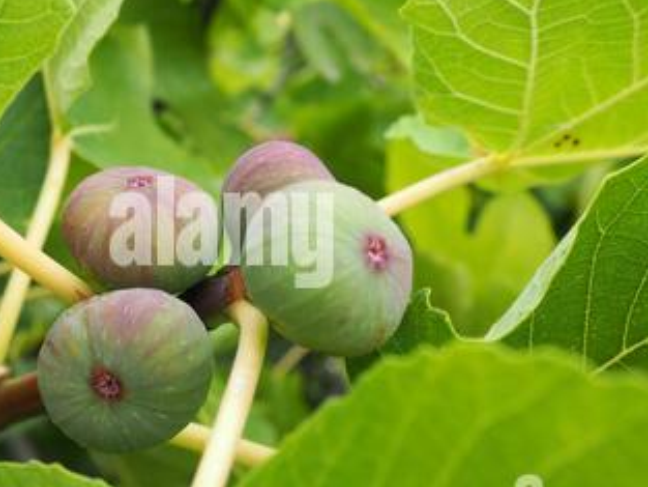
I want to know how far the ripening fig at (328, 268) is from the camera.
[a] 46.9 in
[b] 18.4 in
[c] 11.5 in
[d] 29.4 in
[b] 18.4 in
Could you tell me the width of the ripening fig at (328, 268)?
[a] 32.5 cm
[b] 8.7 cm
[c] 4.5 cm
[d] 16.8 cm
[c] 4.5 cm
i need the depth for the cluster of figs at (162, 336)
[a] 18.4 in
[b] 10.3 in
[a] 18.4 in
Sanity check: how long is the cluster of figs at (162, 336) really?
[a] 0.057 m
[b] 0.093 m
[b] 0.093 m
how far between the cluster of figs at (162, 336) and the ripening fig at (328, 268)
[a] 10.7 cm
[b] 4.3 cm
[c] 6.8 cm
[b] 4.3 cm
